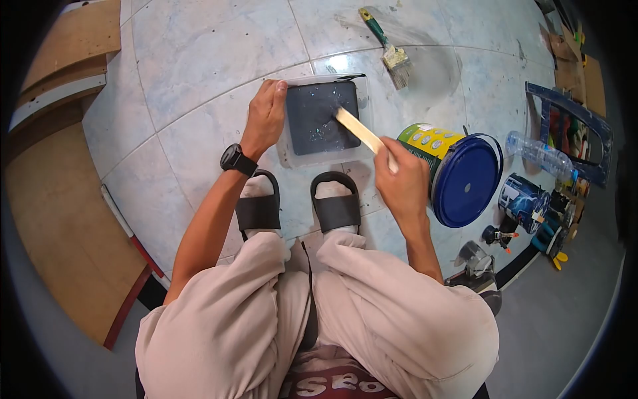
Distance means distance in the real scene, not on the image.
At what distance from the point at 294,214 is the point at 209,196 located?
0.774 feet

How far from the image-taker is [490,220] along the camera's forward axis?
63.2cm

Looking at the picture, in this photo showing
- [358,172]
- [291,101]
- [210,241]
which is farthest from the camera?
[358,172]

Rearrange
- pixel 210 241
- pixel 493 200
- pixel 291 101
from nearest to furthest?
pixel 210 241
pixel 291 101
pixel 493 200

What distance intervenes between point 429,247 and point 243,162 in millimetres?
328

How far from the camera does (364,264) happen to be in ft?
0.991

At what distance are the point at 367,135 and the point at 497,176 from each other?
297 millimetres

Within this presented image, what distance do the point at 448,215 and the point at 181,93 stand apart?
1.973ft

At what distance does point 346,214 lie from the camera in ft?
1.519

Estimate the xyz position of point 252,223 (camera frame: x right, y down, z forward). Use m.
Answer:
(-0.147, 0.058, 0.442)

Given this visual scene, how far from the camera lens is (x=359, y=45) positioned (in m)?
0.344

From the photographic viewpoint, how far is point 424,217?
0.282m

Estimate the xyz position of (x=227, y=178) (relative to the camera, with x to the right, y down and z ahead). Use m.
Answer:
(-0.145, -0.031, 0.306)

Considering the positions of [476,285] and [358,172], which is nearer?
[358,172]

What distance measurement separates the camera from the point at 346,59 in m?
0.359

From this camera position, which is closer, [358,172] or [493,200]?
[358,172]

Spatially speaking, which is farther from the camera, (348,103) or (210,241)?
(348,103)

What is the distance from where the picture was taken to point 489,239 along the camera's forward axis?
2.066 feet

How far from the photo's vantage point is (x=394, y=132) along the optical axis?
1.445ft

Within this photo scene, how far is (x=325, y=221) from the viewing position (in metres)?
0.470

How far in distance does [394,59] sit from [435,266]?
1.380 feet

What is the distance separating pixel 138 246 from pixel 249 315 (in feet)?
2.013

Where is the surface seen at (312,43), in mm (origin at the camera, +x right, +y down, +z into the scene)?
(-10, -318, 336)
